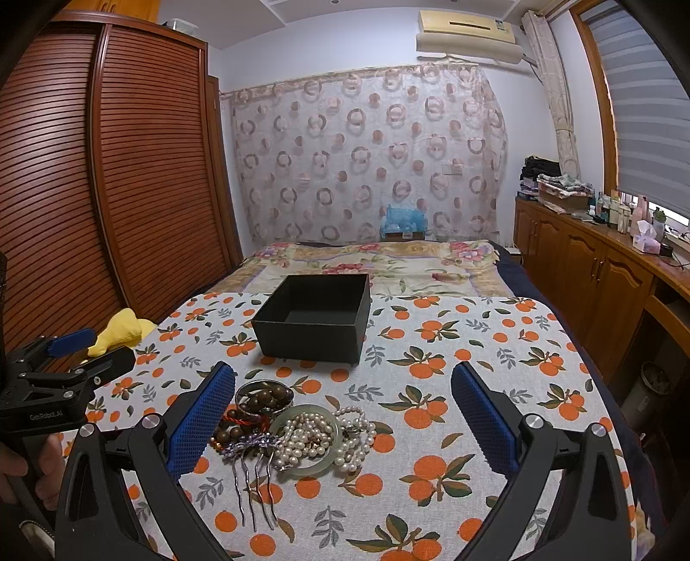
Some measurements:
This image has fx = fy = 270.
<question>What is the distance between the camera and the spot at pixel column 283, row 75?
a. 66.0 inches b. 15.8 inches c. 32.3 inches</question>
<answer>a. 66.0 inches</answer>
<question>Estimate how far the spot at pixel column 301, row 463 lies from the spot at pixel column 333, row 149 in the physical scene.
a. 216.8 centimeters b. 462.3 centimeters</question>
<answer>a. 216.8 centimeters</answer>
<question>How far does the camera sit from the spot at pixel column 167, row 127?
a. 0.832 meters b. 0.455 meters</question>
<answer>a. 0.832 meters</answer>
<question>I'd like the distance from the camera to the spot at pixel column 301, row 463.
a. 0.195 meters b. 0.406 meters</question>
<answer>a. 0.195 meters</answer>
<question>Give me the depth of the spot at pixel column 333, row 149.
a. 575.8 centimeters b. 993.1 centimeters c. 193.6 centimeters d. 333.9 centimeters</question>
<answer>c. 193.6 centimeters</answer>
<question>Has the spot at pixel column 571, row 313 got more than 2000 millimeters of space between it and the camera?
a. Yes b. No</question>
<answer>b. No</answer>
